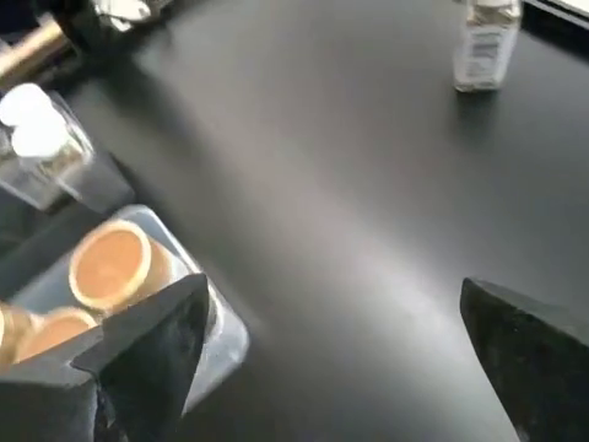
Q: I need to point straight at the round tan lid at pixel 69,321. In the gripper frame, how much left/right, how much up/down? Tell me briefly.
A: You'd move 6.2 in left and 3.5 in down.
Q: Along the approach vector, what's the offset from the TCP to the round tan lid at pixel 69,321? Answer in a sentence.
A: Counting only the direction the gripper points, the round tan lid at pixel 69,321 is ahead of the jaw tips by 4.5 in.
